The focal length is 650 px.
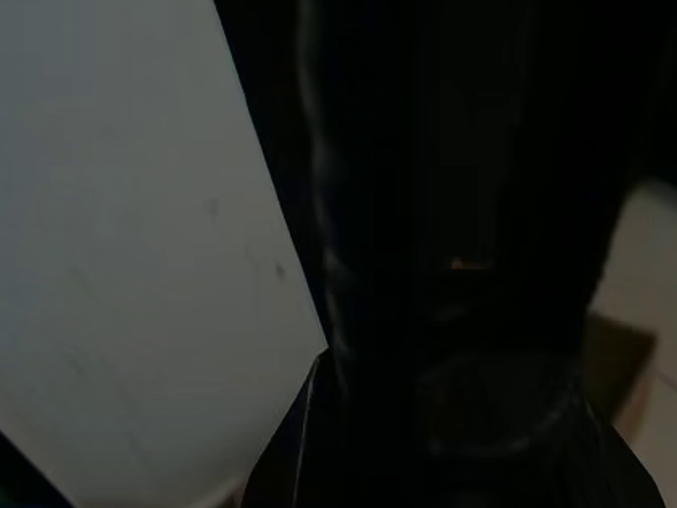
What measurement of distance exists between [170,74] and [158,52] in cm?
2.0

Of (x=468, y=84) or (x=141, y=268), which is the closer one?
(x=468, y=84)

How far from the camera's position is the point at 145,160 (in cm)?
54.8

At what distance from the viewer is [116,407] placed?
65.7 centimetres

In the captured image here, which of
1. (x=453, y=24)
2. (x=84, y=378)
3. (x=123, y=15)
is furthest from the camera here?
(x=84, y=378)

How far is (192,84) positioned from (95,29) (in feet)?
0.281

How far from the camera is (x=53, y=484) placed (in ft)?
2.190

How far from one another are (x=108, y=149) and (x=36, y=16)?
4.38 inches

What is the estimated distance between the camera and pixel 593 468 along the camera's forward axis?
6.8 centimetres

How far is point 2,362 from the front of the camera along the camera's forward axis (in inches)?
22.57

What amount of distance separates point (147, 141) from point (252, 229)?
140 millimetres

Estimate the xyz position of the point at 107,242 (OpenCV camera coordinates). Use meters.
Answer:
(-0.197, -0.010, 0.566)

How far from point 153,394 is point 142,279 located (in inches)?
5.50

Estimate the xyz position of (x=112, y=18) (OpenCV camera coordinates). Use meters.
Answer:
(-0.167, -0.174, 0.482)

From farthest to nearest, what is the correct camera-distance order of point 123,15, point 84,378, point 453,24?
point 84,378
point 123,15
point 453,24

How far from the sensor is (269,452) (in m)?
0.075

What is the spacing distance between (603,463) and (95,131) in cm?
51.2

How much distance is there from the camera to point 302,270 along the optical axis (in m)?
0.698

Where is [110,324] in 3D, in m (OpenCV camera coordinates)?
(-0.208, 0.065, 0.607)

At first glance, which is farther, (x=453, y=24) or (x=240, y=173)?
(x=240, y=173)

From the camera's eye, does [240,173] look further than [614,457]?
Yes

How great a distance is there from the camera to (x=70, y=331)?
0.590m

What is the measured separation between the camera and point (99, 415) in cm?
65.1
